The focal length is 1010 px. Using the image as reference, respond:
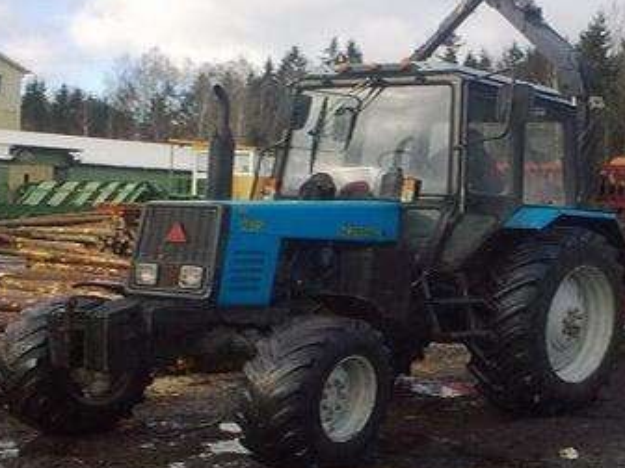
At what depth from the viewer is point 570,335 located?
5.36 m

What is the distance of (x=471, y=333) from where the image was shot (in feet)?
16.2

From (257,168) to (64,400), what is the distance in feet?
5.01

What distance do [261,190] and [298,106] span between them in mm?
460

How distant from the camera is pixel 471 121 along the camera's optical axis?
4.85 m

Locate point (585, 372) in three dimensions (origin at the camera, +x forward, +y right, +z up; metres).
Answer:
(5.41, 1.48, -0.76)

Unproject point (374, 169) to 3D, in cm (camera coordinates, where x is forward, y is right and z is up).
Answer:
(490, 30, 31)

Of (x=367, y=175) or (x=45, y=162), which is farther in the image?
(x=367, y=175)

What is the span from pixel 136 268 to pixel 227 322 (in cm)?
45

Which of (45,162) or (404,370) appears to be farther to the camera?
(404,370)

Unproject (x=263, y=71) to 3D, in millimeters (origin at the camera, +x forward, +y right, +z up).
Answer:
(4314, -204, 682)

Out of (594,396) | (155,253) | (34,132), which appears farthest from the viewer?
(594,396)

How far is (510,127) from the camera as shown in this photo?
4867 millimetres

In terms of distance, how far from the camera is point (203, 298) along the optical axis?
411 cm

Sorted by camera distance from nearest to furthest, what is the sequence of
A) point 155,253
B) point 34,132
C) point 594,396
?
point 34,132, point 155,253, point 594,396

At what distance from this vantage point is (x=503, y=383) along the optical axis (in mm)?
4923

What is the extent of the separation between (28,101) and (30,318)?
129cm

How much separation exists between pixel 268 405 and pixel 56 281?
2331 millimetres

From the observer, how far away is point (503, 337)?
485cm

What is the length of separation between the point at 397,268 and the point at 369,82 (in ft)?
3.16

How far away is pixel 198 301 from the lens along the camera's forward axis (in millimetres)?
4125

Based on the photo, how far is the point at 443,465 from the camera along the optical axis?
14.0ft

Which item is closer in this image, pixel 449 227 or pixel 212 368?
pixel 449 227
